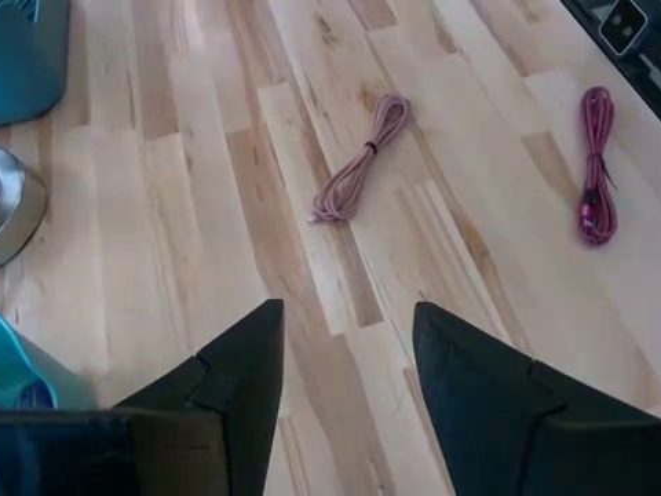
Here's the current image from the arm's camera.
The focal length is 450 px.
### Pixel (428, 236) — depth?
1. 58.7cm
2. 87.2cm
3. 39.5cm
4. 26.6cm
3

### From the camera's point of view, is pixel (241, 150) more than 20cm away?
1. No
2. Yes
2

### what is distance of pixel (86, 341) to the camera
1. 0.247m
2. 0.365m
2

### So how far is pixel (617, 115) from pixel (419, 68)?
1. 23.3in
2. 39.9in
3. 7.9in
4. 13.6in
3

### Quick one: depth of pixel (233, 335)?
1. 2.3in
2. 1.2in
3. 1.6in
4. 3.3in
4

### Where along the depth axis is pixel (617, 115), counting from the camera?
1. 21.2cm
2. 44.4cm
2

